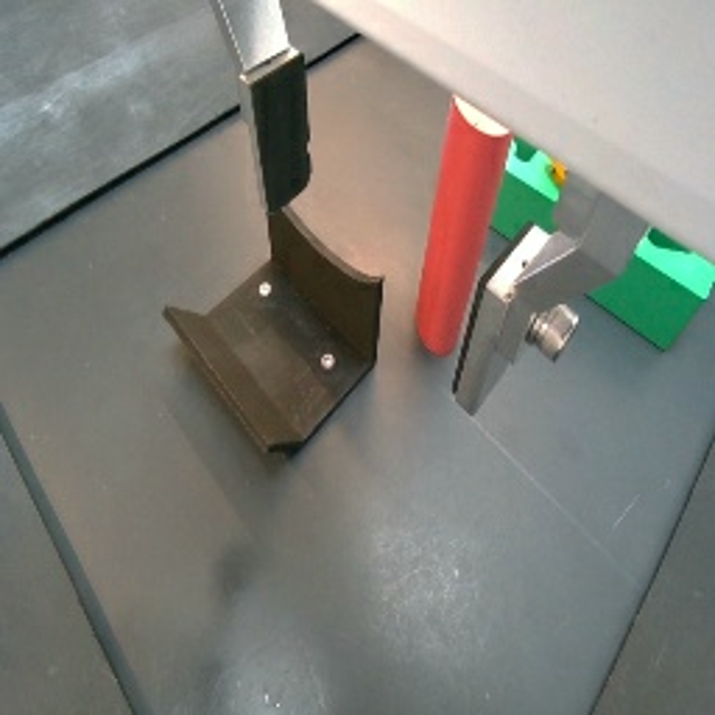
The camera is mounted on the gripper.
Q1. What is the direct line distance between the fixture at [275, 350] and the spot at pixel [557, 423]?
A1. 218mm

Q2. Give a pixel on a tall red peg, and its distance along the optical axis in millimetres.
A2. [456, 224], 272mm

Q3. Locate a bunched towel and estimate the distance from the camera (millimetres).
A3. Not in view

